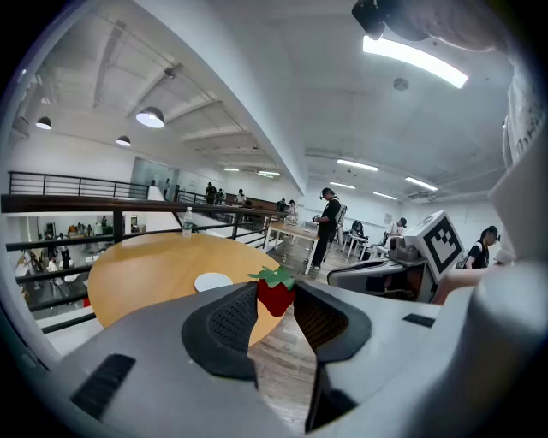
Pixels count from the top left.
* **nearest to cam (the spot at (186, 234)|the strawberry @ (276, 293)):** strawberry @ (276, 293)
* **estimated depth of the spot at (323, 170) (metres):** 5.83
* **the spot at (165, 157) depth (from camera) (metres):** 4.21
